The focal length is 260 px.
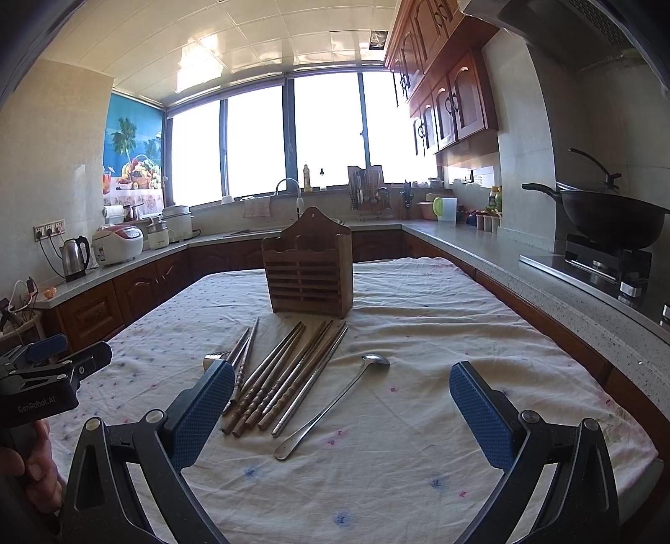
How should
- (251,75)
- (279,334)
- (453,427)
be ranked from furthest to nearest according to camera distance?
(251,75)
(279,334)
(453,427)

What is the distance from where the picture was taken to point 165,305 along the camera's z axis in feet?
1.761

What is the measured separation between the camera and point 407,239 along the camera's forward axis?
134.9 cm

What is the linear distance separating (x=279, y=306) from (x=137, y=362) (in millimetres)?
278

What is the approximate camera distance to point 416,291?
0.525 meters

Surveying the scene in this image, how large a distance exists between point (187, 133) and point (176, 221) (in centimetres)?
108.5

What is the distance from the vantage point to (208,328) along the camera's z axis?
0.410 meters

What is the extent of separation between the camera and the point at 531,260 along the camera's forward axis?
1.519ft

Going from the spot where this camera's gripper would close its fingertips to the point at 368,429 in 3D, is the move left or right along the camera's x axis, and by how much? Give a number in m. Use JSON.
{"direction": "right", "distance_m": 0.024}

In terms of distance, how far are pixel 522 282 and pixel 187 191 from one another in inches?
107.09

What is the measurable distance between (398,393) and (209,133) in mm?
2700

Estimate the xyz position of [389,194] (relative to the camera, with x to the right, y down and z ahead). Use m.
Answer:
(0.359, -0.682, 1.785)

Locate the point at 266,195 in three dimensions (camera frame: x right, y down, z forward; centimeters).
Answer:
(-65.0, -81.1, 210.4)

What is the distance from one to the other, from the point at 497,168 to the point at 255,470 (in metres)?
1.600

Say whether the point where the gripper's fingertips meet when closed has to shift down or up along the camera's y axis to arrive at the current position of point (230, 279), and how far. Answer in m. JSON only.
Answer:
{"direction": "up", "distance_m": 0.061}

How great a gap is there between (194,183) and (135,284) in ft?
4.982

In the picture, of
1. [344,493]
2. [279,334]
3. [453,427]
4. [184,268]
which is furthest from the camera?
[184,268]

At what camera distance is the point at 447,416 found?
0.661ft

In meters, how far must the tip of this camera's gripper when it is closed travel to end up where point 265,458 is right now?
0.129

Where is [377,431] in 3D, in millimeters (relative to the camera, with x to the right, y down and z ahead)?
(32, 125, 198)

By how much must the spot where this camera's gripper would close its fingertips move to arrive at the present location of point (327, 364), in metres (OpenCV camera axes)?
(-0.017, 0.057, 0.176)

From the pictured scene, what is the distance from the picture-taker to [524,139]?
616 millimetres

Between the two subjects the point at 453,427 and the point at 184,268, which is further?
the point at 184,268

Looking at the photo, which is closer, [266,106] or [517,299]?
[517,299]

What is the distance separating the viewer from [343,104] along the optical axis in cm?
188.6

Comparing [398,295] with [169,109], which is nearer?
[398,295]

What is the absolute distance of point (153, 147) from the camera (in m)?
1.730
